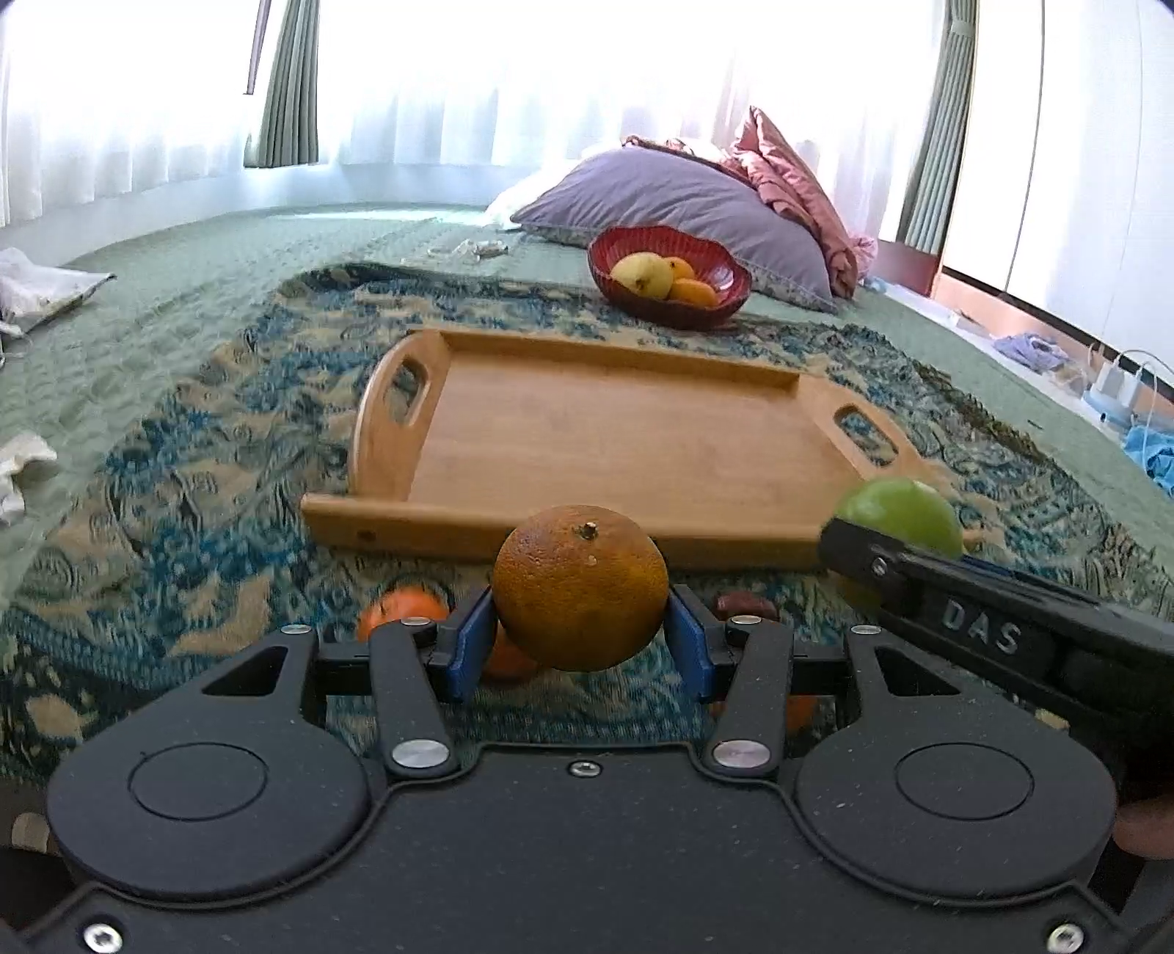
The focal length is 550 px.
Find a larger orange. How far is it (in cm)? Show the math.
Location: (580, 581)
Opposite edges: (492, 588), (668, 588)
Apparent size = 668 - 492 = 176 px
Real size ~ 4.5 cm
Distance from the camera = focal length * real size / apparent size = 550 * 4.5 / 176 = 14.1 cm
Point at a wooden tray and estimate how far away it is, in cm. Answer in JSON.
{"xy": [731, 461], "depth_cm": 34.5}
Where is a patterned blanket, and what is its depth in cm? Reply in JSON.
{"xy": [185, 551], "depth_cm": 20.9}
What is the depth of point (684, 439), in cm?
36.2
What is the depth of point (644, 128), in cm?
148.0
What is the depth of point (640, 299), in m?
0.62
